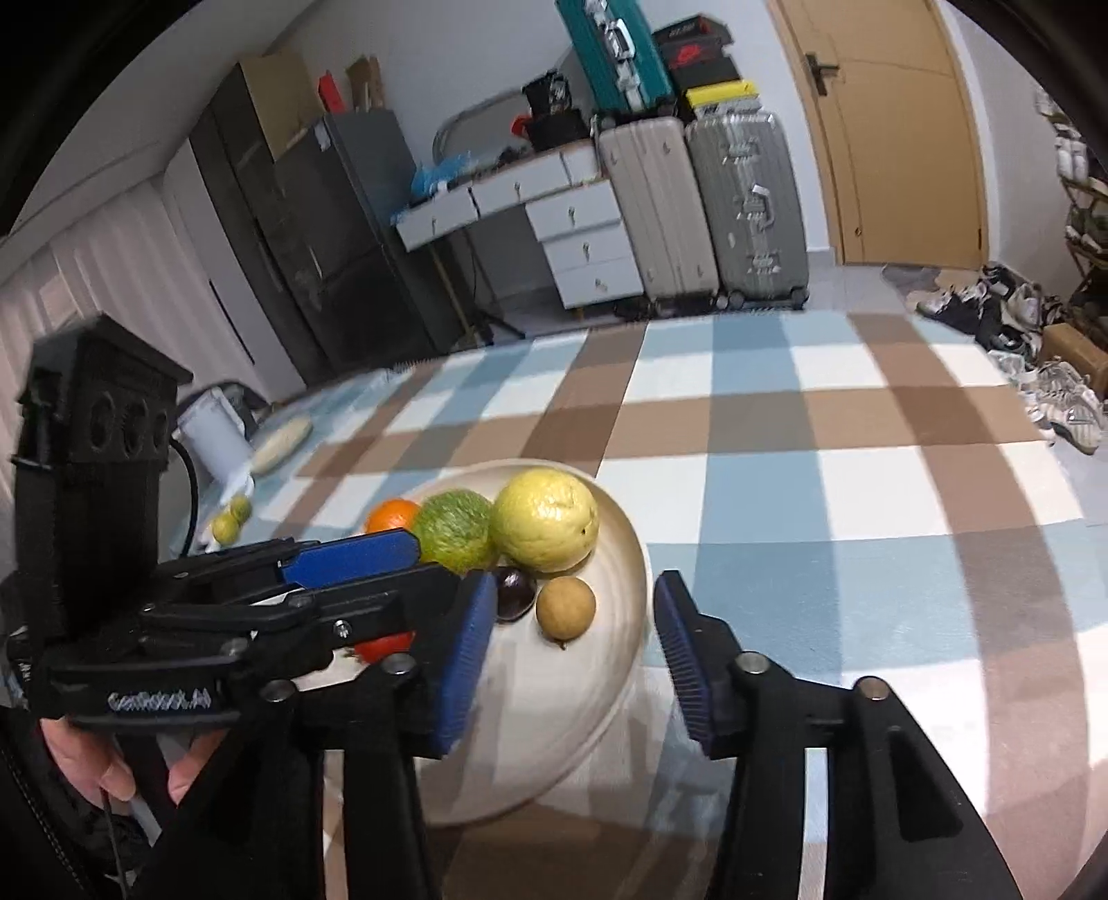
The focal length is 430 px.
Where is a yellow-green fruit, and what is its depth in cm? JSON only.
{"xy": [544, 523], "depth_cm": 17.7}
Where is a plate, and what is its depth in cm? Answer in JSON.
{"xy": [544, 704], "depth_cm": 15.5}
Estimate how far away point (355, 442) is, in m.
0.433
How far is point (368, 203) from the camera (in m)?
1.475
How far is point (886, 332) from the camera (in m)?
0.273
